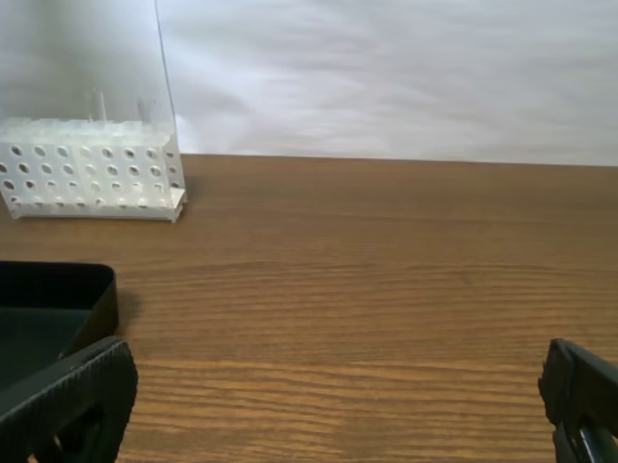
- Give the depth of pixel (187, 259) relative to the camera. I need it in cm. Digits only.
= 41.5
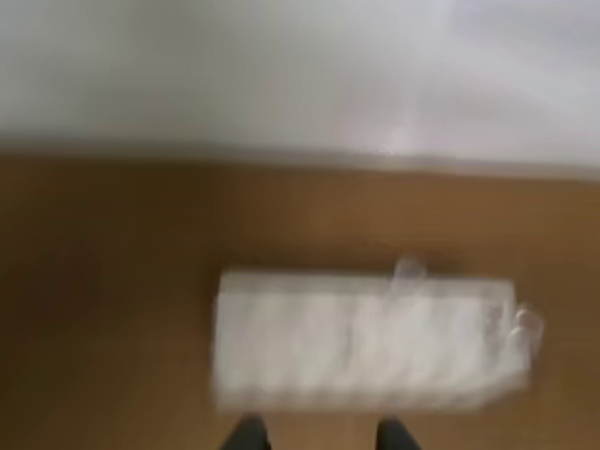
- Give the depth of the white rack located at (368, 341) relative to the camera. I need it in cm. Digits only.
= 35.3
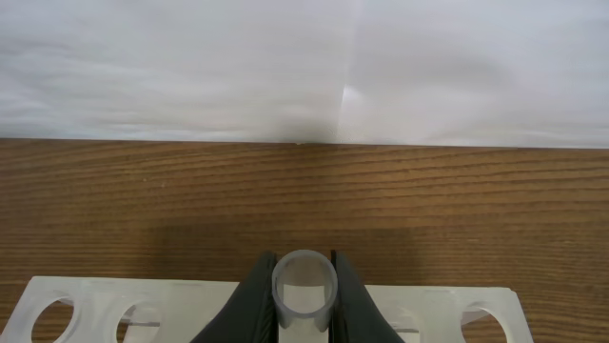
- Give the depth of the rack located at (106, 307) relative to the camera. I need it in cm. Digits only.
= 11.0
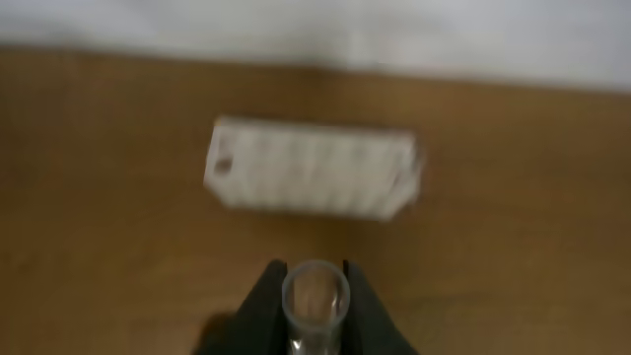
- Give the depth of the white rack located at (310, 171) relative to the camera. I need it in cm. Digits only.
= 27.4
